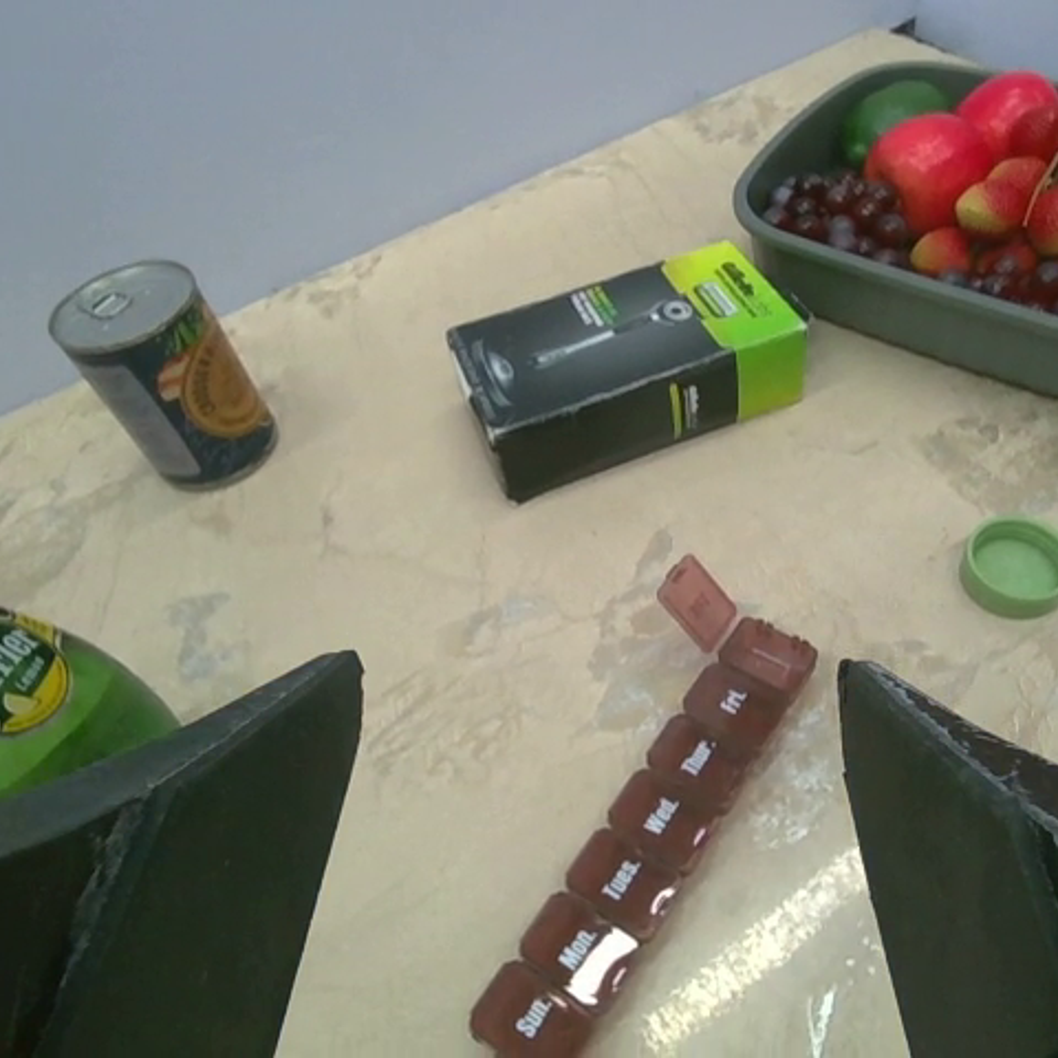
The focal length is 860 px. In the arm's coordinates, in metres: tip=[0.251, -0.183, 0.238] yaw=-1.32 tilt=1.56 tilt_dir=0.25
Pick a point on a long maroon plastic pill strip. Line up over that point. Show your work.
Long maroon plastic pill strip: pixel (538, 1008)
Spot straight below the gripper: (690, 994)
Offset right in the picture ~ -0.050 m
Offset up in the picture ~ -0.008 m
Picture right, in the arm's axes = (cos(yaw), sin(yaw)) = (cos(-1.32), sin(-1.32)) = (0.248, -0.969)
Picture up, in the arm's axes = (-sin(yaw), cos(yaw)) = (0.969, 0.248)
Move = offset right * picture right + offset up * picture up = -0.050 * (0.248, -0.969) + (-0.008) * (0.969, 0.248) = (-0.020, 0.046) m
Goal = tip + move = (0.251, -0.183) + (-0.020, 0.046) = (0.231, -0.137) m
Length of the move = sqrt((-0.020)**2 + 0.046**2) = 0.050 m
Lined up before the move (within 0.02 m)? 0.050 >= 0.02, so no
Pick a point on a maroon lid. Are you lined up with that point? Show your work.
Maroon lid: pixel (702, 607)
Spot straight below the gripper: (690, 994)
Offset right in the picture ~ 0.015 m
Offset up in the picture ~ 0.147 m
Picture right, in the arm's axes = (cos(yaw), sin(yaw)) = (cos(-1.32), sin(-1.32)) = (0.248, -0.969)
Picture up, in the arm's axes = (-sin(yaw), cos(yaw)) = (0.969, 0.248)
Move = offset right * picture right + offset up * picture up = 0.015 * (0.248, -0.969) + 0.147 * (0.969, 0.248) = (0.146, 0.022) m
Goal = tip + move = (0.251, -0.183) + (0.146, 0.022) = (0.397, -0.161) m
Length of the move = sqrt(0.146**2 + 0.022**2) = 0.148 m
Lined up (within 0.02 m)? 0.148 >= 0.02, so no
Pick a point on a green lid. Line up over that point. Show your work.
Green lid: pixel (1019, 563)
Spot straight below the gripper: (690, 994)
Offset right in the picture ~ 0.170 m
Offset up in the picture ~ 0.183 m
Picture right, in the arm's axes = (cos(yaw), sin(yaw)) = (cos(-1.32), sin(-1.32)) = (0.248, -0.969)
Picture up, in the arm's axes = (-sin(yaw), cos(yaw)) = (0.969, 0.248)
Move = offset right * picture right + offset up * picture up = 0.170 * (0.248, -0.969) + 0.183 * (0.969, 0.248) = (0.219, -0.119) m
Goal = tip + move = (0.251, -0.183) + (0.219, -0.119) = (0.470, -0.302) m
Length of the move = sqrt(0.219**2 + (-0.119)**2) = 0.249 m
Lined up before the move (within 0.02 m)? 0.249 >= 0.02, so no
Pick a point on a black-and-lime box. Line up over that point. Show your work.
Black-and-lime box: pixel (598, 375)
Spot straight below the gripper: (690, 994)
Offset right in the picture ~ -0.031 m
Offset up in the picture ~ 0.285 m
Picture right, in the arm's axes = (cos(yaw), sin(yaw)) = (cos(-1.32), sin(-1.32)) = (0.248, -0.969)
Picture up, in the arm's axes = (-sin(yaw), cos(yaw)) = (0.969, 0.248)
Move = offset right * picture right + offset up * picture up = -0.031 * (0.248, -0.969) + 0.285 * (0.969, 0.248) = (0.268, 0.101) m
Goal = tip + move = (0.251, -0.183) + (0.268, 0.101) = (0.519, -0.082) m
Length of the move = sqrt(0.268**2 + 0.101**2) = 0.286 m
Lined up before the move (within 0.02 m)? 0.286 >= 0.02, so no
